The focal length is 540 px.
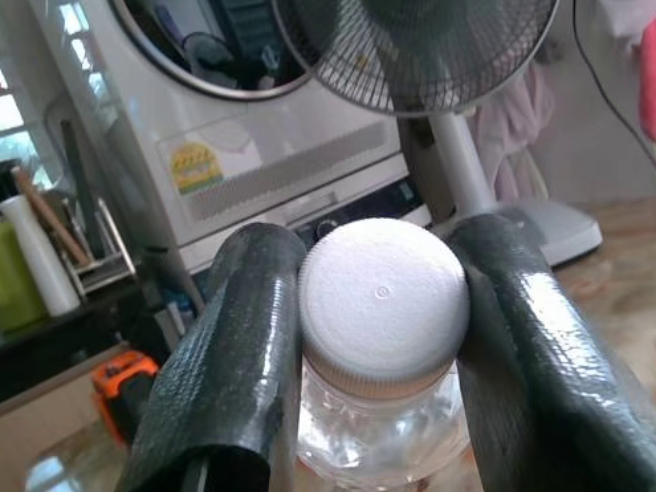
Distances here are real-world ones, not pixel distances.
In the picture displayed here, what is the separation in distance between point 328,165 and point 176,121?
0.28 metres

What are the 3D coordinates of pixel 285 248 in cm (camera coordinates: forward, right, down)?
(9.1, -0.7, 0.0)

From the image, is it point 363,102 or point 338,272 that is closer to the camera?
point 338,272

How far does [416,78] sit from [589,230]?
0.27 meters

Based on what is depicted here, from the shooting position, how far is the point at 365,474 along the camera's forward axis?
0.12 meters

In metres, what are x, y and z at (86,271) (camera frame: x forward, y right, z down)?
(1.028, -0.459, 0.047)

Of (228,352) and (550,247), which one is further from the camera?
(550,247)

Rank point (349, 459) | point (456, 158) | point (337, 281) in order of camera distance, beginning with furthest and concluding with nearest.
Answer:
point (456, 158) → point (349, 459) → point (337, 281)

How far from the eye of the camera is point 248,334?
0.07 metres

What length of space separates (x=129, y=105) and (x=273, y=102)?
248 millimetres

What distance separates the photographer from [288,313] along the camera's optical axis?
75 millimetres

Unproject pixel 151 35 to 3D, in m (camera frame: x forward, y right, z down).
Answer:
(0.898, -0.300, -0.359)

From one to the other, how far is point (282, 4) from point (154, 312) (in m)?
0.62

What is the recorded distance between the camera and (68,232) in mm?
1031

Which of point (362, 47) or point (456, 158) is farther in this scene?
point (456, 158)

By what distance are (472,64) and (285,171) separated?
445 mm

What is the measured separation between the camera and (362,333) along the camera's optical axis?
81 mm

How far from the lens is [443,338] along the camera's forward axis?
0.262 feet

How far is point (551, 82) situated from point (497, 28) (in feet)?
1.22

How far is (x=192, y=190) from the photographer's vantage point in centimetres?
91.7

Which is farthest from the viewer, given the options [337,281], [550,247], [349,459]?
[550,247]

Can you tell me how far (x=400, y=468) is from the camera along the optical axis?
0.377ft

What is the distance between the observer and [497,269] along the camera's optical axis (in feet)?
0.26
